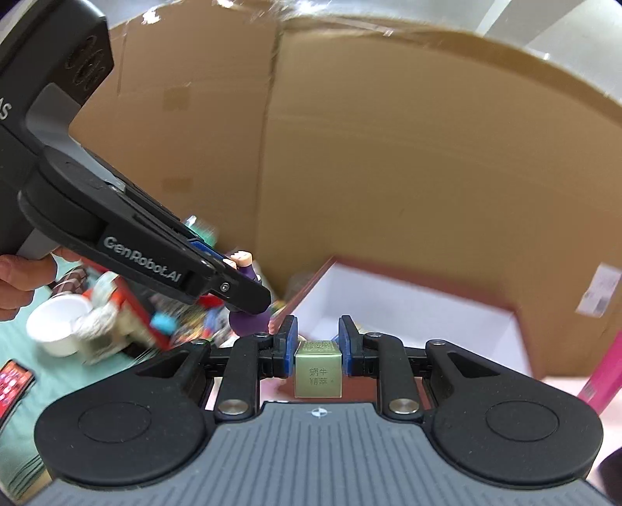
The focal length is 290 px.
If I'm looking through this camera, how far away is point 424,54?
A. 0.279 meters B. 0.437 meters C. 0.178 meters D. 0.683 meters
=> A
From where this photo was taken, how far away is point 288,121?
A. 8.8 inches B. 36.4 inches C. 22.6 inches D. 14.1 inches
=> D
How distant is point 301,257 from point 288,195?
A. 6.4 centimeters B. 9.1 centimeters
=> B
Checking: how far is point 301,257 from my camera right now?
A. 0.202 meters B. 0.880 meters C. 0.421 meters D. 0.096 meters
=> C
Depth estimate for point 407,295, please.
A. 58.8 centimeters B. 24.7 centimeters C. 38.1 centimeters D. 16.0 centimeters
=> C
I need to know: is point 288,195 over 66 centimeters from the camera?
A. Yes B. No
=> B
